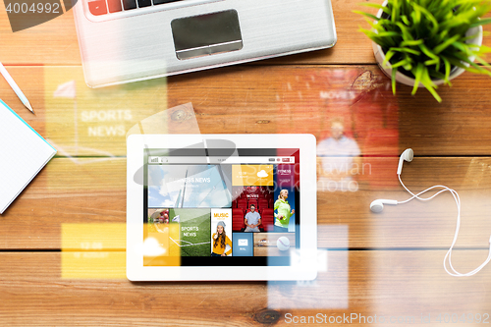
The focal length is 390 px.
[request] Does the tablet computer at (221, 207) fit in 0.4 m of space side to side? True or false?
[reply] True.
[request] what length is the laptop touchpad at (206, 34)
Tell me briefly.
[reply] around 0.083 m
